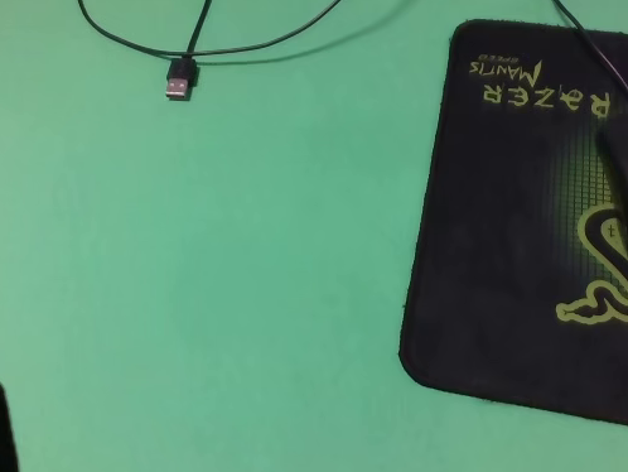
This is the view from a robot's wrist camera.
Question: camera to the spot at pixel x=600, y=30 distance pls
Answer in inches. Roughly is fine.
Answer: 19

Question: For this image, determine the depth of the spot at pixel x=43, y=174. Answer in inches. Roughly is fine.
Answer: 17

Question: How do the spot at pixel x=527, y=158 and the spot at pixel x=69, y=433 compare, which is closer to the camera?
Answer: spot at pixel x=69, y=433

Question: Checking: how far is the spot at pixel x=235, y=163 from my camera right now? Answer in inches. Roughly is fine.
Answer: 17

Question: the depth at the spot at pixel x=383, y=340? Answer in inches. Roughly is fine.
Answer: 15

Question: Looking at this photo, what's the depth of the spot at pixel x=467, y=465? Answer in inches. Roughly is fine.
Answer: 13

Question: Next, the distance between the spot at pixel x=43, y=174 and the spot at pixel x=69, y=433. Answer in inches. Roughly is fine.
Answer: 6

